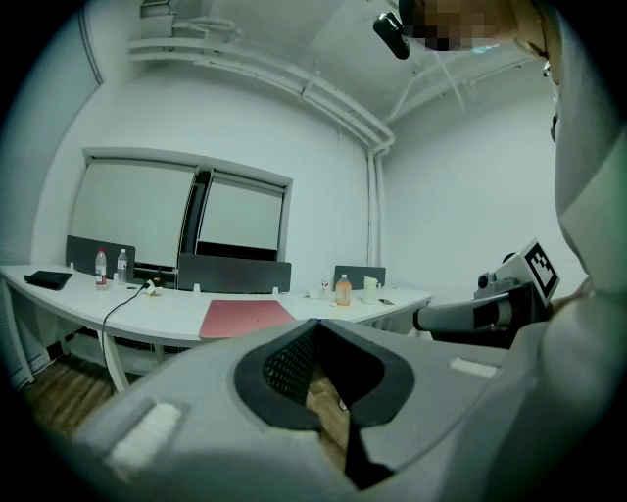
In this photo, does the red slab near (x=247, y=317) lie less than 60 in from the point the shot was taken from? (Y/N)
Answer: Y
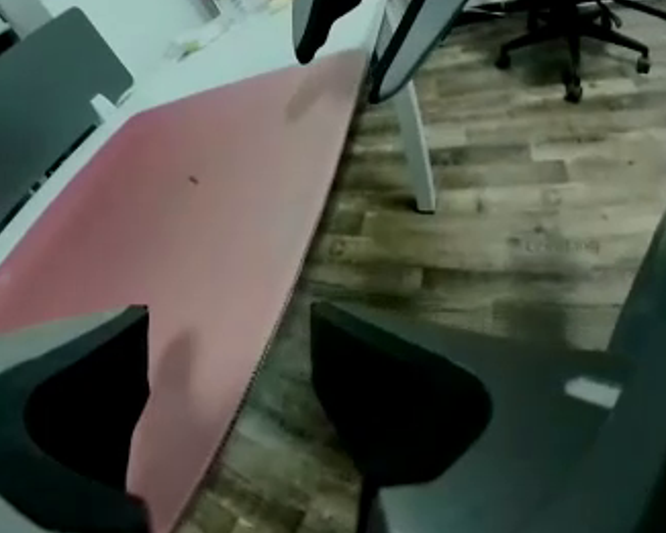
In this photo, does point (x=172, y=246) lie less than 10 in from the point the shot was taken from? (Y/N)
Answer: Y
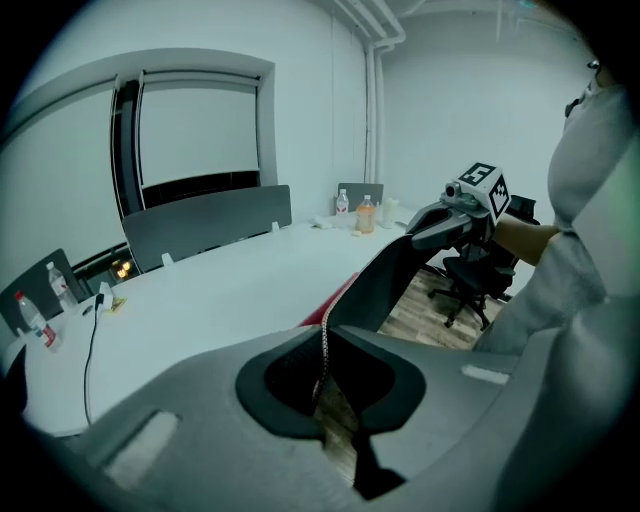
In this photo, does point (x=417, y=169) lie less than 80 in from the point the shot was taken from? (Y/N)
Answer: Y
